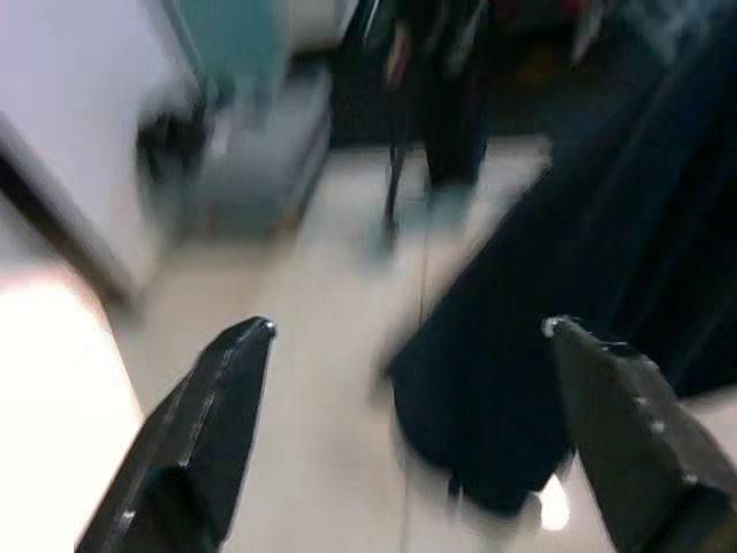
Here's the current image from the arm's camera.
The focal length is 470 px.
the point at x=152, y=431 camera distance: 7.2 centimetres.
distance between the point at x=621, y=395 and the point at x=91, y=529: 8.3 centimetres.
lens-to-point at x=91, y=529 distance: 6.1 centimetres.
distance between the point at x=167, y=423 and the point at x=683, y=469: 7.6 centimetres.
